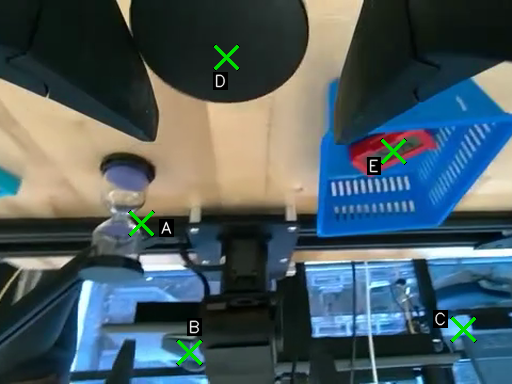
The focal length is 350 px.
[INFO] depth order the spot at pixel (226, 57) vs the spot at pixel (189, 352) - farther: the spot at pixel (189, 352)
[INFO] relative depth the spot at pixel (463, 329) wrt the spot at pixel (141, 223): 120.4 cm
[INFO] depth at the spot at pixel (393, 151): 27.7 cm
